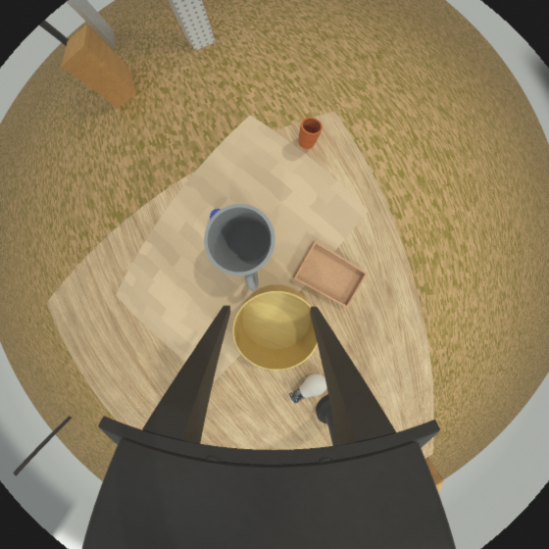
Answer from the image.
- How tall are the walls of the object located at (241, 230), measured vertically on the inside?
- 10.0 centimeters
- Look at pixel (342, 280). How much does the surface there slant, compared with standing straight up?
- 90°
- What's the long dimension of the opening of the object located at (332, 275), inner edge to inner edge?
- 9.9 centimeters
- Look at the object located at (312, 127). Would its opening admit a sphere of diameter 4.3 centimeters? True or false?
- false
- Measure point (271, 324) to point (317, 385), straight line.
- 14.0 centimeters
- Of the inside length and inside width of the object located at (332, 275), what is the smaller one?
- 6.2 centimeters
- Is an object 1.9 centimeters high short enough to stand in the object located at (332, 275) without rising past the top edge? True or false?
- false
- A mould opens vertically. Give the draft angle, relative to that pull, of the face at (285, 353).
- 5°
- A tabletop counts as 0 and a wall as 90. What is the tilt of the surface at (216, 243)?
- 88°
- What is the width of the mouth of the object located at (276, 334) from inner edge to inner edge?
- 12.3 centimeters
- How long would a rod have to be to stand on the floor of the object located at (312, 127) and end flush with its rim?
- 5.5 centimeters
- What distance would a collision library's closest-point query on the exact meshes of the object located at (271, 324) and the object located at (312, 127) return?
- 23.2 centimeters
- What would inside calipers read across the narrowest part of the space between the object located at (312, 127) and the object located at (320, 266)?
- 16.0 centimeters
